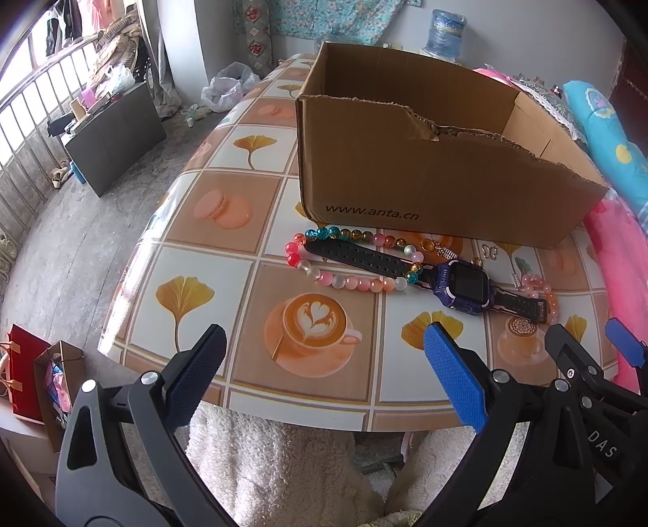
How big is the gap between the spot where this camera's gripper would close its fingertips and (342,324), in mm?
44

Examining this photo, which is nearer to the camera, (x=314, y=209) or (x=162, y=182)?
(x=314, y=209)

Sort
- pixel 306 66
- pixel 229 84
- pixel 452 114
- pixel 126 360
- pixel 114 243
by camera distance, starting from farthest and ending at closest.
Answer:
pixel 229 84
pixel 114 243
pixel 306 66
pixel 452 114
pixel 126 360

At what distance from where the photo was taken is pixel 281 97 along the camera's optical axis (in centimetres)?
34.9

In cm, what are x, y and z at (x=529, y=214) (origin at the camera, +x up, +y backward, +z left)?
(4.0, -17.0, -18.8)

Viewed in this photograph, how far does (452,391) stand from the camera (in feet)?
0.248

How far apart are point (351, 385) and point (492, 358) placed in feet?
0.383

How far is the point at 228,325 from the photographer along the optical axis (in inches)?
6.48

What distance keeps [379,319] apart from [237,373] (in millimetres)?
107

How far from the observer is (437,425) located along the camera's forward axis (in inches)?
5.17

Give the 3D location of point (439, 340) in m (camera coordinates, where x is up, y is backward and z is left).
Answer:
(-0.036, -0.095, -0.049)

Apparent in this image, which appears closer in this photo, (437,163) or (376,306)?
(437,163)

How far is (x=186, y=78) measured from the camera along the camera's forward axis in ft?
3.755

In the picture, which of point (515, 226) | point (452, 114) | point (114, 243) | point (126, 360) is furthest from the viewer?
point (114, 243)

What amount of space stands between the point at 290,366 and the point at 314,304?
48mm

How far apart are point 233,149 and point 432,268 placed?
255mm

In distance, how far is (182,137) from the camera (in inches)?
44.36

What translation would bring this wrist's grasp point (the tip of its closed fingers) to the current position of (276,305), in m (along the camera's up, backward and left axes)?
(0.001, -0.045, 0.036)

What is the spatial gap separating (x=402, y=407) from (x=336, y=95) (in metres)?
0.365

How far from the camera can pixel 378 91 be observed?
286mm

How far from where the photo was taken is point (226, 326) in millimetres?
164

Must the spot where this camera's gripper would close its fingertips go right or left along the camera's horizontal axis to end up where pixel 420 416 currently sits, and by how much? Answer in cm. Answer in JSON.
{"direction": "right", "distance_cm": 6.4}

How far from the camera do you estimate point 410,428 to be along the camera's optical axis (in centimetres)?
13.2

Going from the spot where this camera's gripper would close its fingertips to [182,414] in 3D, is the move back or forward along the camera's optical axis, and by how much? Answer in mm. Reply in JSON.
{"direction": "back", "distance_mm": 70}

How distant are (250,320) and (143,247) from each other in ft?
0.450

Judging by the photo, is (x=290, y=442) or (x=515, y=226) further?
(x=515, y=226)

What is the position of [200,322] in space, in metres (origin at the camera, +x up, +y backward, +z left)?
(-0.048, -0.163, 0.093)
